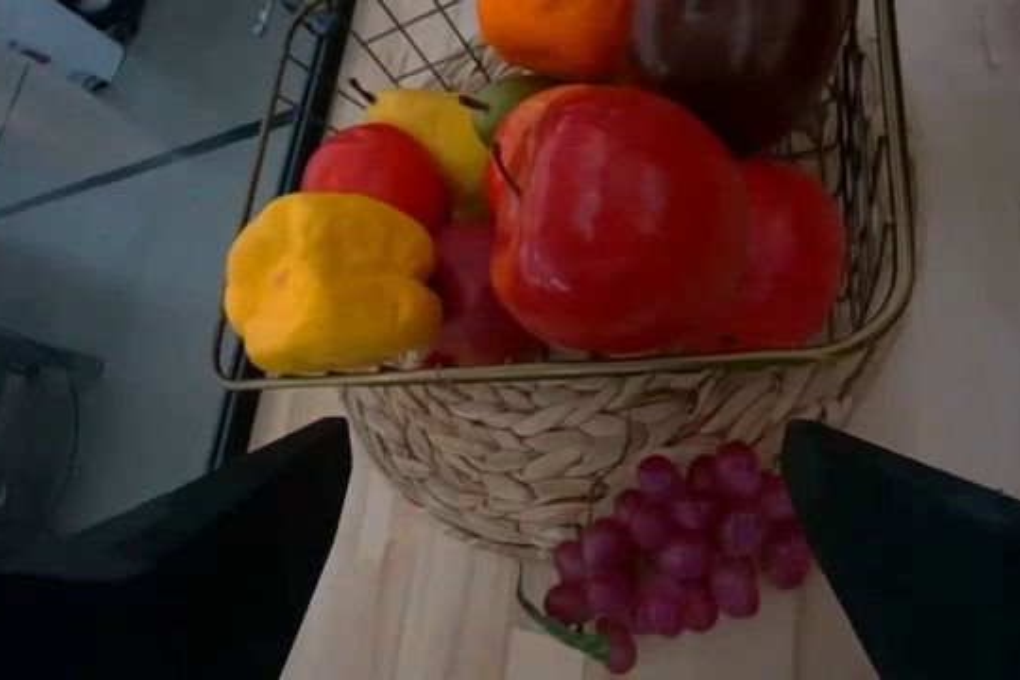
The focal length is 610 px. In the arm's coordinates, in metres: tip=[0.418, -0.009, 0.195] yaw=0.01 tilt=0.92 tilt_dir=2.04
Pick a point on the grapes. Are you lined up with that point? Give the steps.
Grapes: pixel (680, 558)
Where the gripper would land if lowered straight down: (755, 547)
Offset right in the picture ≈ -0.027 m
Offset up in the picture ≈ -0.003 m
Picture right, in the arm's axes = (cos(yaw), sin(yaw)) = (cos(0.01), sin(0.01)) = (1.000, 0.010)
Picture up, in the arm's axes = (-sin(yaw), cos(yaw)) = (-0.010, 1.000)
Move = offset right × picture right + offset up × picture up = -0.027 × (1.000, 0.010) + (-0.003) × (-0.010, 1.000) = (-0.027, -0.003) m
Goal = tip + move = (0.418, -0.009) + (-0.027, -0.003) = (0.391, -0.012) m
Distance to move = √((-0.027)² + (-0.003)²) = 0.027 m
Lined up (within 0.02 m)? 0.027 ≥ 0.02, so no
